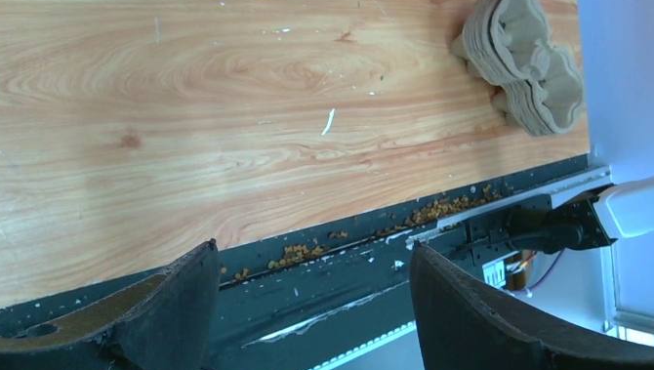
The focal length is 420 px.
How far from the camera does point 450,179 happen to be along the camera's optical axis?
58.2 cm

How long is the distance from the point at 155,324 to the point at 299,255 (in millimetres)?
387

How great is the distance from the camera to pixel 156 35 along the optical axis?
1.255 feet

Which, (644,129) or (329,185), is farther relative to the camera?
(644,129)

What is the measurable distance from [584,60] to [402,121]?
49.4cm

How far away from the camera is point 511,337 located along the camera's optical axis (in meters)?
0.073

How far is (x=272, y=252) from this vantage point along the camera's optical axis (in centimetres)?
45.2

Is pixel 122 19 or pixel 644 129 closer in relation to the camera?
pixel 122 19

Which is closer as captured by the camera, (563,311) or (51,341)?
(51,341)

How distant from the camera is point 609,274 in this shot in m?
0.807

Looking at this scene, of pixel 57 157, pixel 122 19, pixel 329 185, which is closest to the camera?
pixel 57 157

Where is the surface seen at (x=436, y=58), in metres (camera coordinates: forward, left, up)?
(0.568, -0.145, 0.168)

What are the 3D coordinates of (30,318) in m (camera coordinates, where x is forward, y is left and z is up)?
(0.333, 0.243, -0.110)

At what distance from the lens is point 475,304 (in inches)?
3.57

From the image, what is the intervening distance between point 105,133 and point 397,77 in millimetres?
339

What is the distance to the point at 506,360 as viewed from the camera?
0.243ft

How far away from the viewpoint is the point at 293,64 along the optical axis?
0.455 m

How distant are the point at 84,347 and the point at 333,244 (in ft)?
1.433

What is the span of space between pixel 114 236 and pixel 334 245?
23.5cm

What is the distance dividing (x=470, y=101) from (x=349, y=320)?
1.140ft

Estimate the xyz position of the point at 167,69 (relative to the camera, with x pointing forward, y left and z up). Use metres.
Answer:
(0.387, 0.147, 0.106)

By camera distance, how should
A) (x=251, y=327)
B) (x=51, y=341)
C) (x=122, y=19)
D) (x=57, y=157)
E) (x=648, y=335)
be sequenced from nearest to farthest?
(x=51, y=341) < (x=57, y=157) < (x=122, y=19) < (x=251, y=327) < (x=648, y=335)

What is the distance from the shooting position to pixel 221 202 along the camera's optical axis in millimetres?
413
